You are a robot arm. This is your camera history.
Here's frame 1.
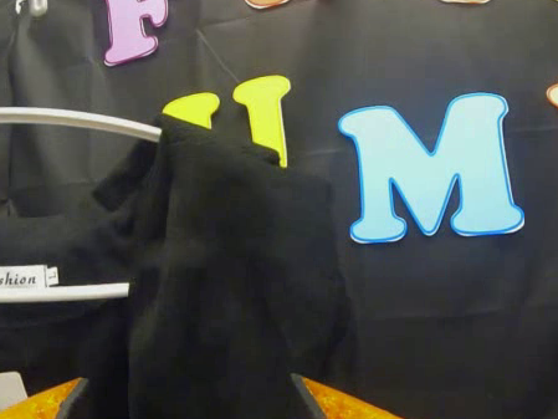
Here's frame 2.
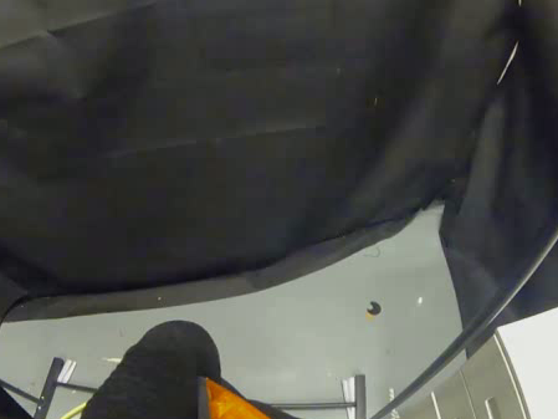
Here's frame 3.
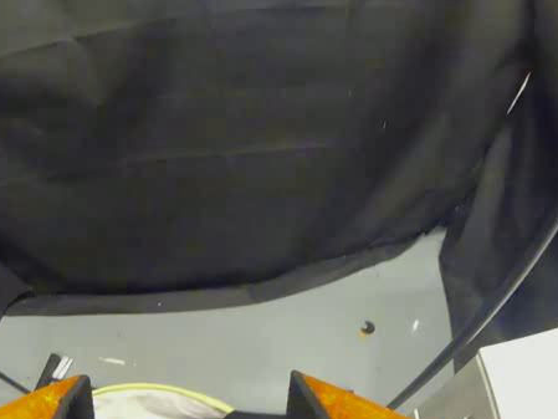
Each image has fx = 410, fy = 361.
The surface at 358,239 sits 49.6 inches from the camera.
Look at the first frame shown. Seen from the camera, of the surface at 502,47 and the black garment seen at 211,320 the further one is the surface at 502,47.
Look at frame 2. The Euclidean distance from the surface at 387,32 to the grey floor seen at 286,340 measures 38.8 inches.
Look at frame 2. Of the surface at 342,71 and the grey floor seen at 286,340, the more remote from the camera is the grey floor seen at 286,340.
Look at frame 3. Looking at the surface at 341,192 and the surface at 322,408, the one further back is the surface at 341,192.
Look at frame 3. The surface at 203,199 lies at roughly 40.6 inches from the camera.
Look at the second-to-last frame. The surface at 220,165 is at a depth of 37.9 inches.
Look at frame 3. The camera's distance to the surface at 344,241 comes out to 49.5 inches.
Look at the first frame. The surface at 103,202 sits 8.2 inches from the camera.
